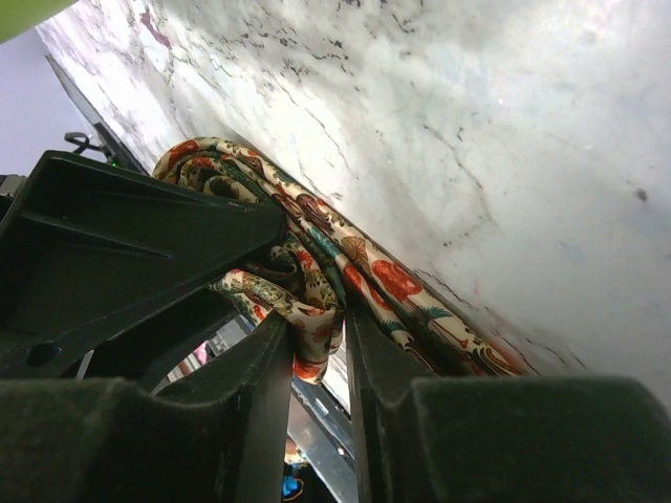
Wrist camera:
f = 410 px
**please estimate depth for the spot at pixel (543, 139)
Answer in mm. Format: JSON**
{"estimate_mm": 60}

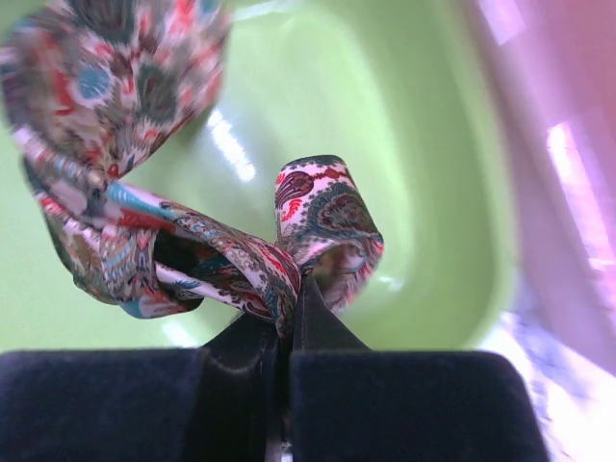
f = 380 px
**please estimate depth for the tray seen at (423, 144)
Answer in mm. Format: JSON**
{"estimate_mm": 266}

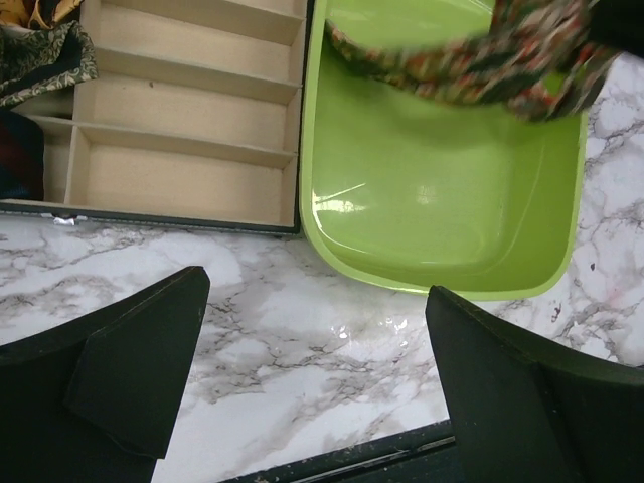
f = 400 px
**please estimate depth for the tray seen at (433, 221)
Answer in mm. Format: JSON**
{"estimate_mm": 420}

